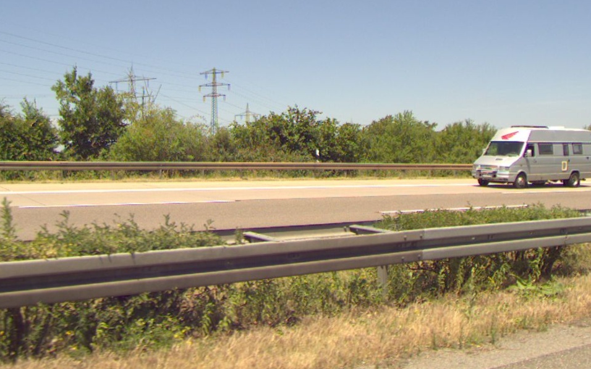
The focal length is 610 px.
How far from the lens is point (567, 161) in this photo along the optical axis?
29314 mm

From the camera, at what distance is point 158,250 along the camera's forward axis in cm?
439

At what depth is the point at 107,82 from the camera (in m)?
27.0

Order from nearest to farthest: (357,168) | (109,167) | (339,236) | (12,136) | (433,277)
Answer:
(339,236)
(433,277)
(12,136)
(109,167)
(357,168)

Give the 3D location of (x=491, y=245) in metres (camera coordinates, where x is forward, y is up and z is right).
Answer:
(6.81, -0.61, 2.05)

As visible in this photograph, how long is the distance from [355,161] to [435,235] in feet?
79.9

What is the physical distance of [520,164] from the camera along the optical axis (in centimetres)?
2788

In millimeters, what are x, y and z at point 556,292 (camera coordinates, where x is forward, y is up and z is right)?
(6688, -1048, 2626)

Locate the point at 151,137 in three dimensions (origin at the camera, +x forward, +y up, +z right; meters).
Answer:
(26.57, 2.03, -6.42)

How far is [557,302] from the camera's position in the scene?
6179 mm

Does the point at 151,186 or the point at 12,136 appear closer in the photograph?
the point at 151,186

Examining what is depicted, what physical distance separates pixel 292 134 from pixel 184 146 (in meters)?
7.18

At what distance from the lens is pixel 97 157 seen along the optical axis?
2545cm

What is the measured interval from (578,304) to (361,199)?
11.3 meters

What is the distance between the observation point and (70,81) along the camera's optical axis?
26.5 m

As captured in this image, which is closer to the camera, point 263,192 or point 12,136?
point 263,192

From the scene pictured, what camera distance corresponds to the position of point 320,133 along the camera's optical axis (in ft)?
108

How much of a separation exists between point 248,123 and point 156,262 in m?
27.4

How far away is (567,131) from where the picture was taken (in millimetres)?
29569

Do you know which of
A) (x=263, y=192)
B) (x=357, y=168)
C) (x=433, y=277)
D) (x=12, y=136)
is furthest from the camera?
(x=357, y=168)

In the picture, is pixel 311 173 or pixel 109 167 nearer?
pixel 109 167

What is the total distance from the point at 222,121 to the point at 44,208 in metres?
17.7

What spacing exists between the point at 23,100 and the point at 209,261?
885 inches
